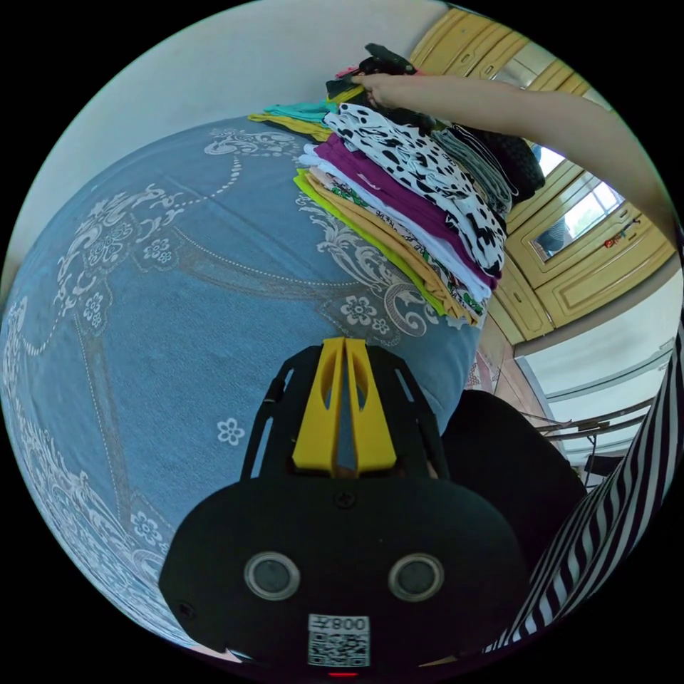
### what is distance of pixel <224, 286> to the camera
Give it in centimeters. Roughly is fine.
13

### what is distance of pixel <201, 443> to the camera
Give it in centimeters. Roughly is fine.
10

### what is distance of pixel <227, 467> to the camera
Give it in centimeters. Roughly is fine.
10

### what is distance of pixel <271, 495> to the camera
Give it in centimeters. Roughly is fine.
5

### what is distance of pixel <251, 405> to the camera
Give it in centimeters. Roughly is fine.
12

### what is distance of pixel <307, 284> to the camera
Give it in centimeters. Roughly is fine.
16

